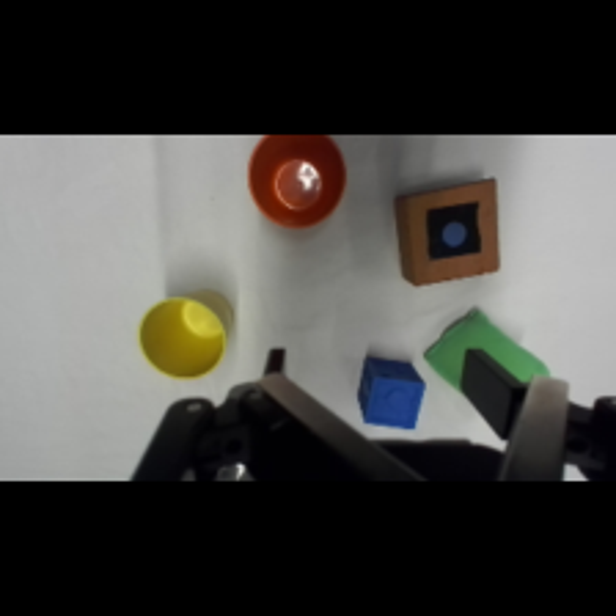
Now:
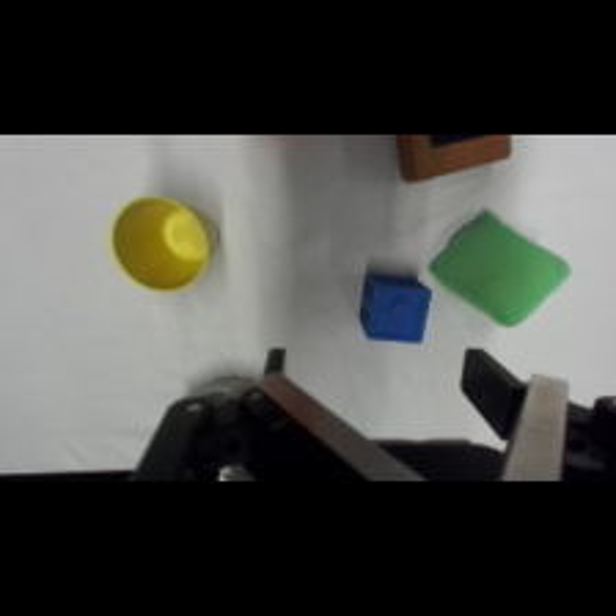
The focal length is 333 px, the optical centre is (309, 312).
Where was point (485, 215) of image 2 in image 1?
[475, 313]
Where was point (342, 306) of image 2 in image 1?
[342, 385]
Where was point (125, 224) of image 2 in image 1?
[150, 321]
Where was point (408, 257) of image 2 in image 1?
[405, 344]
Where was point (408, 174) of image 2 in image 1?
[407, 275]
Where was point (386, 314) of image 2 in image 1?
[383, 402]
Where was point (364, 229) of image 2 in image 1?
[365, 318]
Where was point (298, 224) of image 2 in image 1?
[305, 310]
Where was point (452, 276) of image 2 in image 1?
[444, 366]
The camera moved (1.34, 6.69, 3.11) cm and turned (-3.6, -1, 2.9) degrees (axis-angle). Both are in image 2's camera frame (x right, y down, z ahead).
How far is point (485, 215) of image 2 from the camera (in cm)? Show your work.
Match in image 1: (475, 313)
Lens distortion: small
Without the rotation = (475, 313) rotated by (3.6, 1, -2.9) degrees = (482, 283)
Disparity in y = 283 - 215 = 68 px
Pixels from centre = 283 - 312 = -29 px
Depth = (focal length * move down - pixels from centre * move ahead) / disparity = (333 * 6.69 - (-29) * 3.11) / 68 = (2227.77 - (-90.19)) / 68 = 2317.96 / 68 = 34.1 cm
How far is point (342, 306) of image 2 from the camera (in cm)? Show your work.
Match in image 1: (342, 385)
Lens distortion: small
Without the rotation = (342, 385) rotated by (3.6, 1, -2.9) degrees = (351, 362)
Disparity in y = 362 - 306 = 56 px
Pixels from centre = 362 - 312 = 50 px
Depth = (focal length * move down - pixels from centre * move ahead) / disparity = (333 * 6.69 - 50 * 3.11) / 56 = (2227.77 - 155.5) / 56 = 2072.27 / 56 = 37.0 cm
